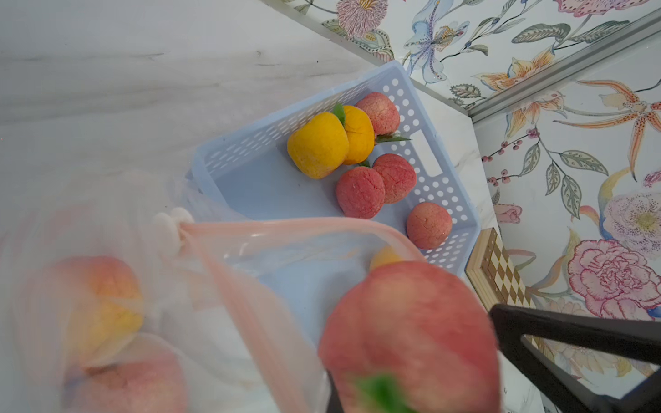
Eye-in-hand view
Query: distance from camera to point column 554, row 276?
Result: Close to 69.5 cm.
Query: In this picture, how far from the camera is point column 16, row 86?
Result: That's 20.4 cm.
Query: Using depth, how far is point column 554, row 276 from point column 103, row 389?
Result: It's about 81.5 cm.
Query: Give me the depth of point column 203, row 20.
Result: I'd estimate 32.4 cm.
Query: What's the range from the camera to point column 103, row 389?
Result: Around 16.9 cm.
